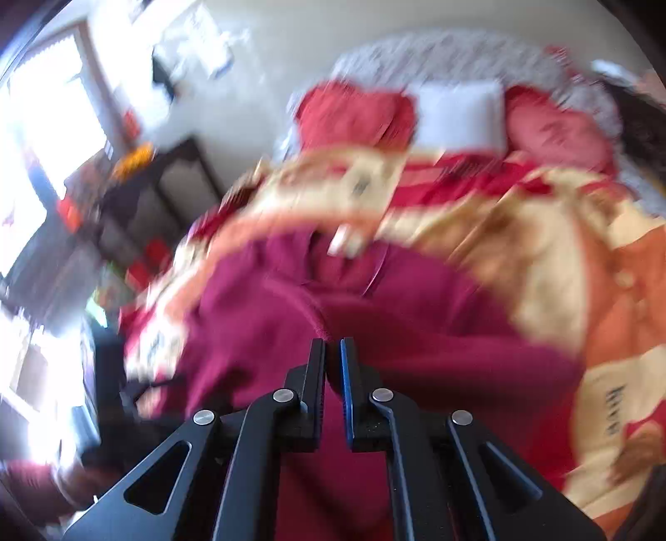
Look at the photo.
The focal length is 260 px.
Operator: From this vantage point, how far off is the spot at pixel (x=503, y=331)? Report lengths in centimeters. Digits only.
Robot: 19.0
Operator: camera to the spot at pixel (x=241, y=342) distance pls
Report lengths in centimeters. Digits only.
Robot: 28.4
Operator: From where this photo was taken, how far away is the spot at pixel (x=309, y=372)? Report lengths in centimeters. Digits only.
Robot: 9.5
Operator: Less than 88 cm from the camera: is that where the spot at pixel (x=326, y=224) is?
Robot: yes
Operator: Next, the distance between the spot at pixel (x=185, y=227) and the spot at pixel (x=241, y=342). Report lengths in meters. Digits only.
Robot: 2.497
